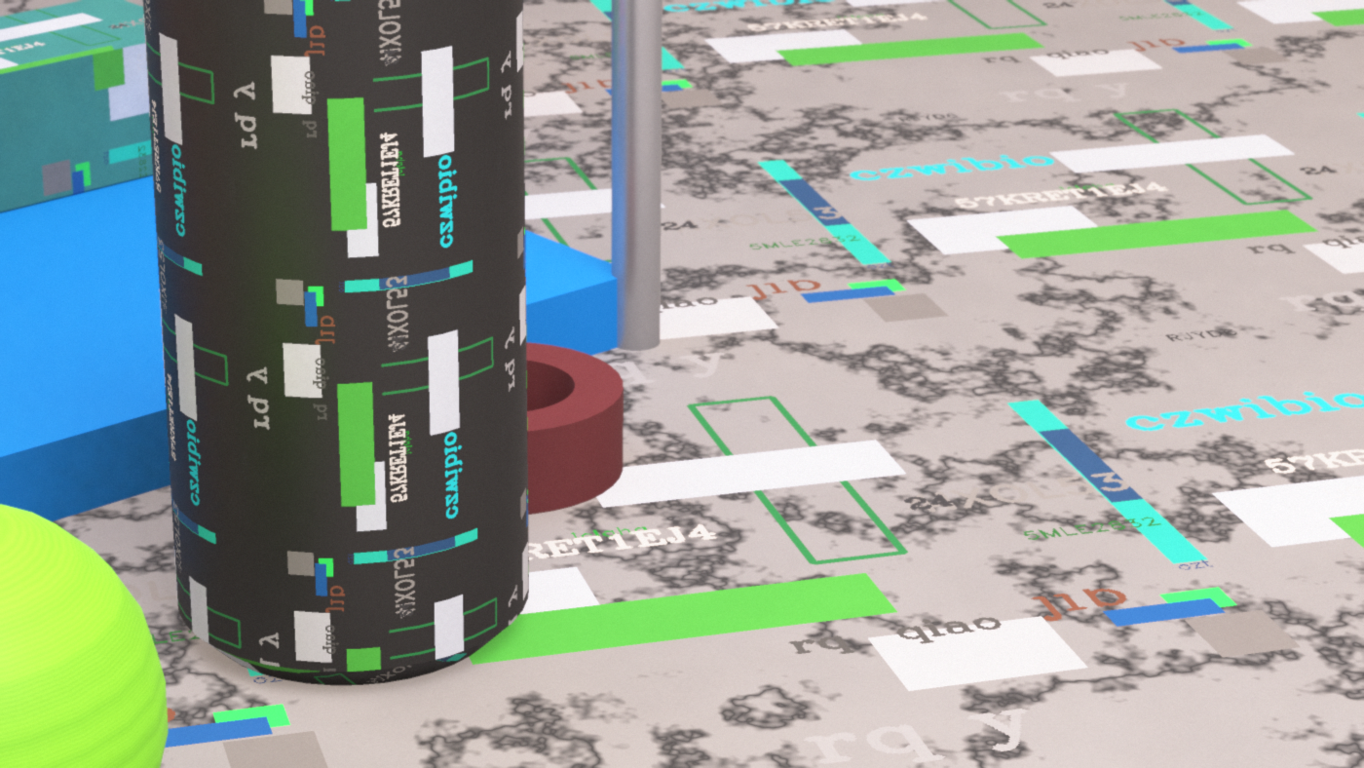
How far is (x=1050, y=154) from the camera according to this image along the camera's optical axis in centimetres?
88.8

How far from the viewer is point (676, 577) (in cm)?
62.2

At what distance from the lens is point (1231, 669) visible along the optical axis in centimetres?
58.6

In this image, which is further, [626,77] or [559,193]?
[559,193]

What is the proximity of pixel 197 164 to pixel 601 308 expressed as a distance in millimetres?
205

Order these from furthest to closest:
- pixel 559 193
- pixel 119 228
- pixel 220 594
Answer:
pixel 559 193 > pixel 119 228 > pixel 220 594

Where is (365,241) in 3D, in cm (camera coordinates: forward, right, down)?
(53.9, -5.5, -2.5)

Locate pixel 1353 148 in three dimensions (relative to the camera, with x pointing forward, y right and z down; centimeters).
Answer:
(89.5, 19.5, -6.8)

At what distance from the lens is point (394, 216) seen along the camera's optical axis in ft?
1.767

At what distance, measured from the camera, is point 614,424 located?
25.95 inches

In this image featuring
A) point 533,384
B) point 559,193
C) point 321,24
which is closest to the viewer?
point 321,24

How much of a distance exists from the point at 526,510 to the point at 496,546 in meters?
0.016

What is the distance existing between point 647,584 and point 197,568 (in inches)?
3.71

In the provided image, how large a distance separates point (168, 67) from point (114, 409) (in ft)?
0.438

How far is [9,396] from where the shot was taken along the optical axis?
662 mm

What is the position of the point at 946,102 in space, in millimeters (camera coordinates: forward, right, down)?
(935, 80, -85)

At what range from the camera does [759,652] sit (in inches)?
23.26

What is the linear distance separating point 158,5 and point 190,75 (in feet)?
0.047

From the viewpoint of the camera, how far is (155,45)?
0.543m

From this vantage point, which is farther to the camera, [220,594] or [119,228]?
[119,228]

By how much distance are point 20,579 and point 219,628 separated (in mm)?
106

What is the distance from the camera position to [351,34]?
1.721 ft

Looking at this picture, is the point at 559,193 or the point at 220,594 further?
the point at 559,193
